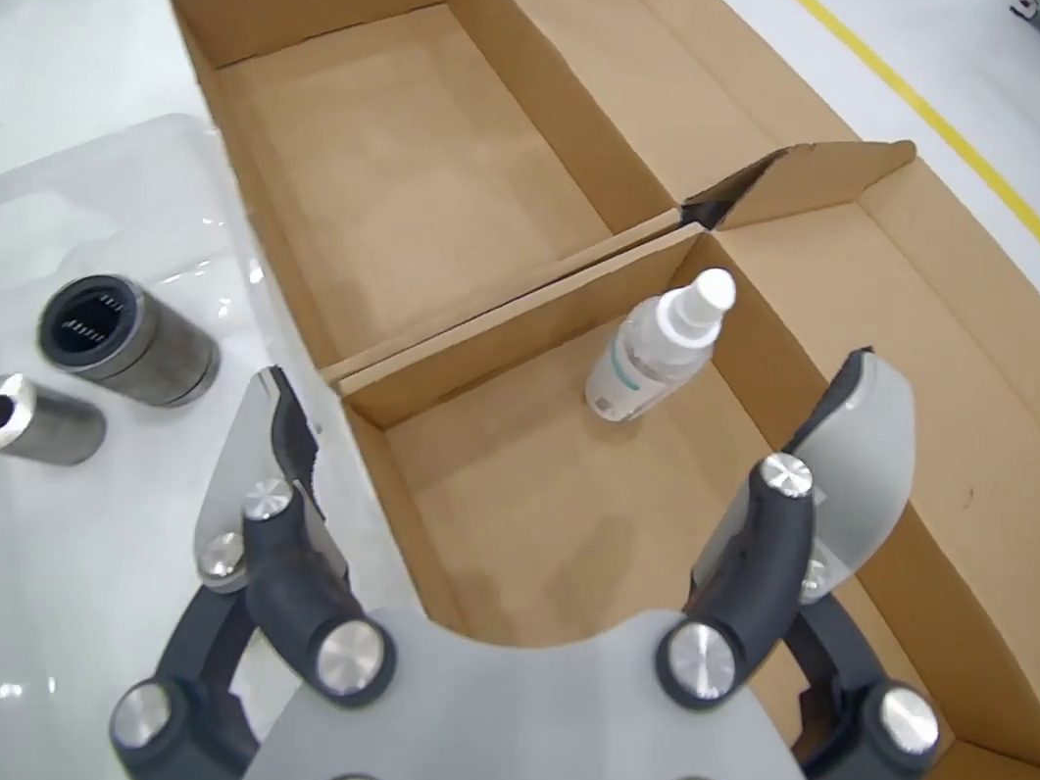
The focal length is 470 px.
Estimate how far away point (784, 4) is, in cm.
156.6
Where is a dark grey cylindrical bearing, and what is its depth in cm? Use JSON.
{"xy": [160, 361], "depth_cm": 23.1}
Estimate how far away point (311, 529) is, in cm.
8.1
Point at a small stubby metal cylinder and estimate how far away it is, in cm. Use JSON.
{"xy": [56, 432], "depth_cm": 22.6}
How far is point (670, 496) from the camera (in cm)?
27.2
